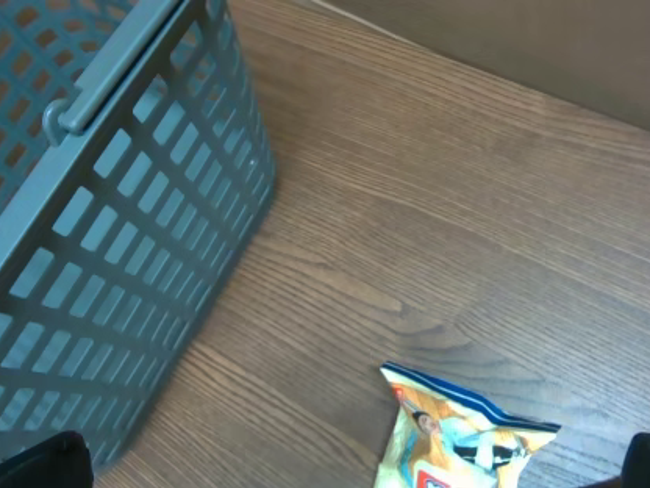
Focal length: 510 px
> Give the fingertip-relative position of the basket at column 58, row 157, gripper frame. Roughly is fine.
To get to the basket: 12cm left, 2cm up and 15cm forward.
